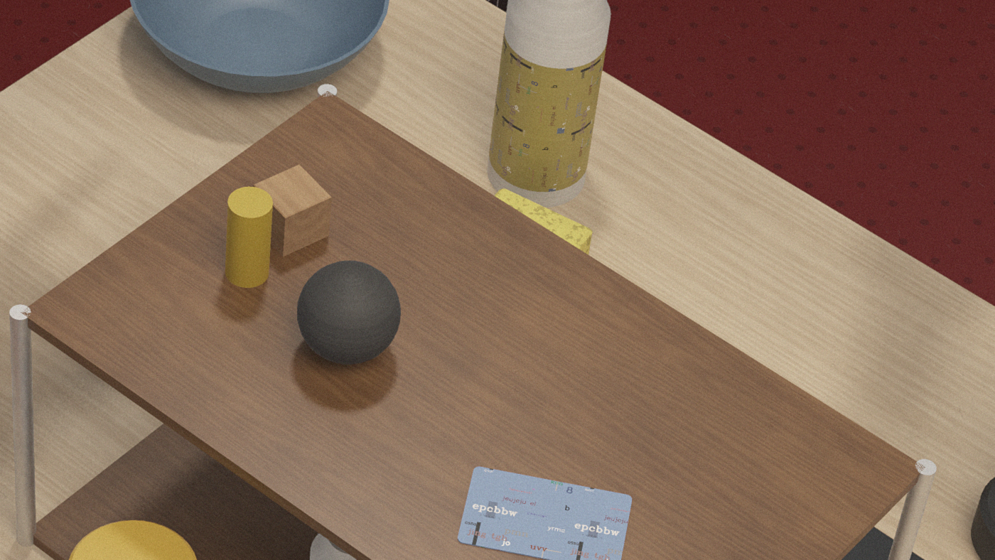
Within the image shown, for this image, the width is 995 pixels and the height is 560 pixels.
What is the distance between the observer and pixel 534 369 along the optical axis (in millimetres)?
1665

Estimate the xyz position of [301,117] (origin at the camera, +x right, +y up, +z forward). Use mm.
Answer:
(-116, 97, 1791)

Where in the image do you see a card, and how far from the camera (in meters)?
(543, 517), 1.589 meters

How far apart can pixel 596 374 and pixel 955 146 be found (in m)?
1.81

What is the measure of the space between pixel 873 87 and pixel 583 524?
194.7cm

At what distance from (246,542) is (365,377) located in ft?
0.66

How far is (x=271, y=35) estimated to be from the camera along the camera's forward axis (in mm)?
2132

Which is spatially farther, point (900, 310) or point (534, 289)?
point (900, 310)

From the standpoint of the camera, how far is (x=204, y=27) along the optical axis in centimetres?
213.1

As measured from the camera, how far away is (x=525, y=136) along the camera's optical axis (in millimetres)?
1997

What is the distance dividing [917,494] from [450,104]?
0.58m

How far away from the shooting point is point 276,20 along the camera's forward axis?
2144 mm

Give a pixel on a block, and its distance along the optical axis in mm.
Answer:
(296,210), 1690 mm

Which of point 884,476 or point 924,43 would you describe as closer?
point 884,476

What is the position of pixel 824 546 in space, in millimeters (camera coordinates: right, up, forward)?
(173, -141, 1595)

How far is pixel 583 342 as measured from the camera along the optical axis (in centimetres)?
168.3

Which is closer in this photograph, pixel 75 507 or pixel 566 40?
pixel 75 507

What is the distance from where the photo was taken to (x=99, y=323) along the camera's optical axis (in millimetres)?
1659

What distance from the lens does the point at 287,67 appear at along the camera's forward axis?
6.921 ft
